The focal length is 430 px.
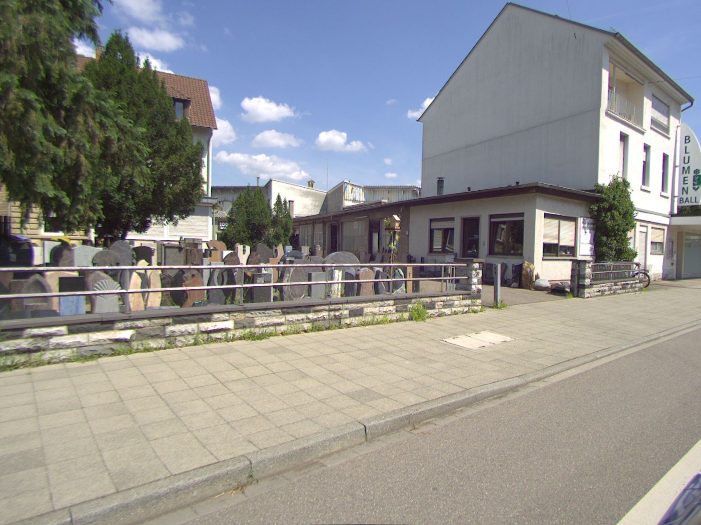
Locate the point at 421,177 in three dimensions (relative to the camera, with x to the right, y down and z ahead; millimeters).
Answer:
(4856, -5534, 29301)

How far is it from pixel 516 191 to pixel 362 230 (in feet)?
38.9

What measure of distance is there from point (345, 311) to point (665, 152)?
77.3ft

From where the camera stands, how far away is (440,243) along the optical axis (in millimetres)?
19745

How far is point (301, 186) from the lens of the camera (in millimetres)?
44014

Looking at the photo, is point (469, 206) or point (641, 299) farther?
point (469, 206)

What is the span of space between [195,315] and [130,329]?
0.76 metres

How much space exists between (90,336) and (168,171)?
11.6 m

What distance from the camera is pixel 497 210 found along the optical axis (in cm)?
1626

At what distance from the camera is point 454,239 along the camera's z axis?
18145 millimetres

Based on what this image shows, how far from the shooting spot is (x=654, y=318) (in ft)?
31.8

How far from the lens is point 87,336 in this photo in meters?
5.01

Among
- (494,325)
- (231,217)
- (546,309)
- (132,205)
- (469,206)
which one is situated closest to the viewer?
(494,325)

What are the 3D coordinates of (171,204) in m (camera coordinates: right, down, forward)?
(-6.94, -2.18, 17.04)

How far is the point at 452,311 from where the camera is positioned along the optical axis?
29.6 ft

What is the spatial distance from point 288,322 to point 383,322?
6.36 feet

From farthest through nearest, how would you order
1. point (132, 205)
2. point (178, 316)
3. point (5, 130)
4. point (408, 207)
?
point (408, 207) → point (132, 205) → point (5, 130) → point (178, 316)

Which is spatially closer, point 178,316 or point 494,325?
point 178,316

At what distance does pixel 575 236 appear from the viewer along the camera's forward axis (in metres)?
16.7

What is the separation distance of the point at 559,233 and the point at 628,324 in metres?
7.84

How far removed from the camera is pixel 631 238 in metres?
18.9

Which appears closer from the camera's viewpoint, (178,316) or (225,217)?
(178,316)

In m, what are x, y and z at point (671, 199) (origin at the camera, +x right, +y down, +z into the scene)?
(17.71, -3.37, 23.45)
